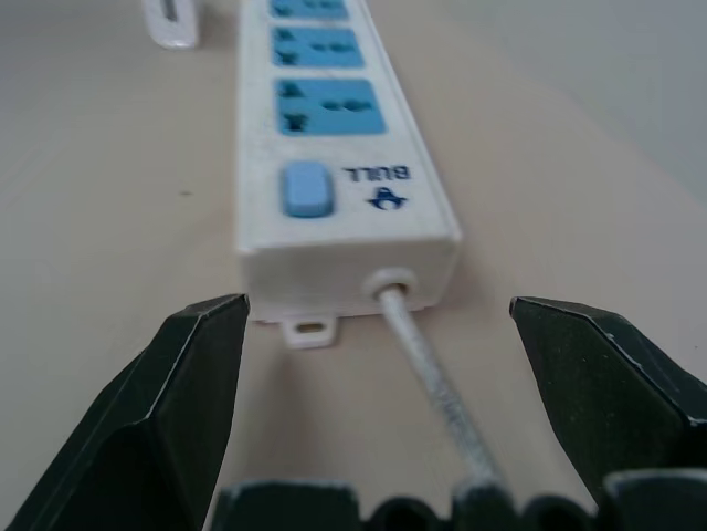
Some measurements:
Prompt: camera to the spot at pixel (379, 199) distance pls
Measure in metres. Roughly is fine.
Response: 0.11 m or so.

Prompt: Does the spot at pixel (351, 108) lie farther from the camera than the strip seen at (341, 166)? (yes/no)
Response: yes

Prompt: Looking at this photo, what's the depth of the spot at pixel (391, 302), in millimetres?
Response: About 118 mm.

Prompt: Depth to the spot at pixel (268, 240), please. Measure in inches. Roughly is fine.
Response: It's about 4 in away.

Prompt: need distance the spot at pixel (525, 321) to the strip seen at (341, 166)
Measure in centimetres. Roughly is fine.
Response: They're about 6 cm apart.

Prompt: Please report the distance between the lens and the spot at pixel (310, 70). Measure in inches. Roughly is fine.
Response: Depth: 6 in.

